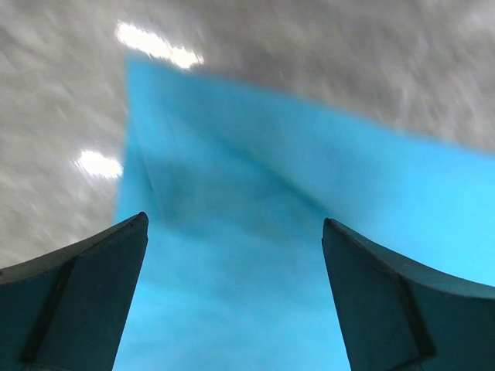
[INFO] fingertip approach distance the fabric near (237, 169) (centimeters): 4.2
